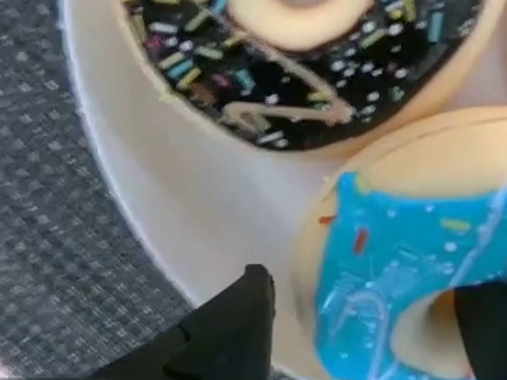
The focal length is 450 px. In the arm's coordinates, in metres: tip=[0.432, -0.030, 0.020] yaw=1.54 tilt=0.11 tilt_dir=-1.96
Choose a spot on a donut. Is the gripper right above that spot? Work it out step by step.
Donut: at (488, 273)
Where the gripper would land: (365, 282)
Error right in the picture ≈ 0.023 m
Error up in the picture ≈ 0.014 m
Picture right, in the arm's axes = (cos(yaw), sin(yaw)) = (cos(1.54), sin(1.54)) = (0.031, 1.000)
Picture up, in the arm's axes = (-sin(yaw), cos(yaw)) = (-1.000, 0.031)
Move = error right · picture right + error up · picture up = 0.023 · (0.031, 1.000) + 0.014 · (-1.000, 0.031) = (-0.013, 0.023) m
New position = tip + move = (0.432, -0.030) + (-0.013, 0.023) = (0.419, -0.007) m
Length of the move = √((-0.013)² + 0.023²) = 0.026 m
Lined up (within 0.02 m)? 0.026 ≥ 0.02, so no
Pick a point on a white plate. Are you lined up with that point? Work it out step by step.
White plate: at (176, 224)
Where the gripper would land: (365, 282)
Error right in the picture ≈ -0.050 m
Error up in the picture ≈ 0.010 m
Picture right, in the arm's axes = (cos(yaw), sin(yaw)) = (cos(1.54), sin(1.54)) = (0.031, 1.000)
Picture up, in the arm's axes = (-sin(yaw), cos(yaw)) = (-1.000, 0.031)
Move = error right · picture right + error up · picture up = -0.050 · (0.031, 1.000) + 0.010 · (-1.000, 0.031) = (-0.012, -0.050) m
New position = tip + move = (0.432, -0.030) + (-0.012, -0.050) = (0.420, -0.080) m
Length of the move = √((-0.012)² + (-0.050)²) = 0.051 m
Lined up (within 0.02 m)? 0.051 ≥ 0.02, so no
